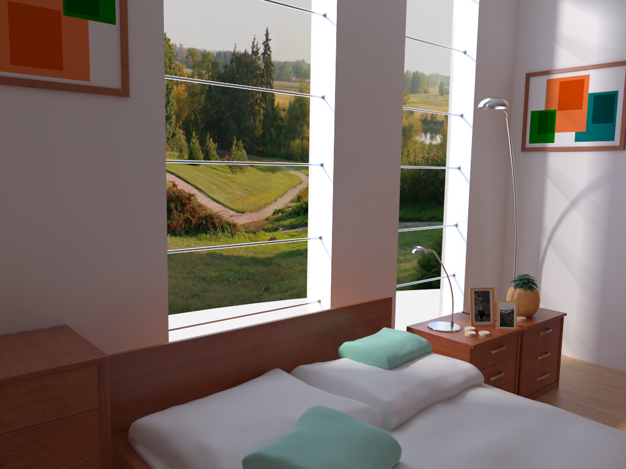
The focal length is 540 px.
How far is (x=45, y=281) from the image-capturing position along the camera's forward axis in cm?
188

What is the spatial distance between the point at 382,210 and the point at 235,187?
6.71ft

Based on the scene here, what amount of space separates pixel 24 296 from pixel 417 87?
4347 mm

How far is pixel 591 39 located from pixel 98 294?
3142 mm

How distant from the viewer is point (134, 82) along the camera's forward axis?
79.1 inches

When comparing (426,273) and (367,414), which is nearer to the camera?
(367,414)

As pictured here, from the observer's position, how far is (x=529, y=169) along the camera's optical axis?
3.66 metres

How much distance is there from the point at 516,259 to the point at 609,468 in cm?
228

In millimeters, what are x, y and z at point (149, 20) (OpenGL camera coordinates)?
(-610, 799, -2022)

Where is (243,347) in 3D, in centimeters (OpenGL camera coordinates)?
(-27, -45, -215)

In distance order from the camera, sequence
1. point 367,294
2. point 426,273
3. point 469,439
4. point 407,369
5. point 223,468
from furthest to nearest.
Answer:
1. point 426,273
2. point 367,294
3. point 407,369
4. point 469,439
5. point 223,468

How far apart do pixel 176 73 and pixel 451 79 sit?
2.15 m

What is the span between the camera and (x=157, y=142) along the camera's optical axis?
209 cm

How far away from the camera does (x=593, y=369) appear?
3.32m

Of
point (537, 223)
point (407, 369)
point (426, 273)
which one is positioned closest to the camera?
point (407, 369)

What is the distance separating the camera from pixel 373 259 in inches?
117

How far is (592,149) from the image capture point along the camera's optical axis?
332 cm

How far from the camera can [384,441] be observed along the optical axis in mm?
1605

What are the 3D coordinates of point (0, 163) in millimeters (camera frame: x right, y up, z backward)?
(-1009, 230, -1752)

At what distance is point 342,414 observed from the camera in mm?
1685

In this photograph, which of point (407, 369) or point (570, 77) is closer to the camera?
point (407, 369)

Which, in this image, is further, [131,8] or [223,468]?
[131,8]

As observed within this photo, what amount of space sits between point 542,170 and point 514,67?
73 centimetres
